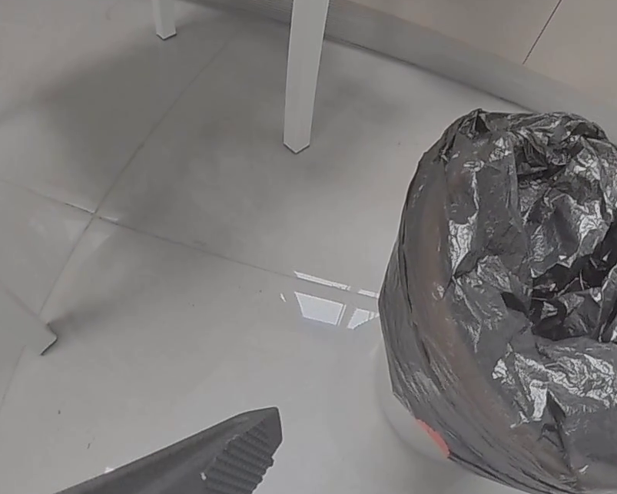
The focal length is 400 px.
Input: Estimate the camera's range to point 213,171. Report lengths in centimetres. Tell me briefly.
Output: Approximately 50.8 centimeters.
Input: Tell me how far into the scene point 278,83 sits, measured from the camera. Report lengths in centimetres. Tell me briefly.
Output: Approximately 59.9 centimeters.
Input: distance from point 412,55 to point 92,197 in centimetres? Tell me briefly.
Output: Approximately 54.5 centimeters.
Input: Measure how far point 502,253 and point 213,171 are from each other. Report lengths in centimetres. Tell me briefly.
Output: My estimate is 39.2 centimeters.
Input: Looking at this photo, what's the depth of point 104,244 in centimetres? Tell me briefly.
Output: It's roughly 45.0 centimeters from the lens.
Input: Give the 3D distance separating point 562,91 and point 104,244. Report lengths in centimetres. Tell me briefly.
Output: They're about 73.8 centimeters apart.
Input: Is point 562,91 less than 30 centimeters out from the lens?
Output: nope
Input: closer one? point 412,55 / point 92,197
Tell me briefly.
Output: Point 92,197, I think.
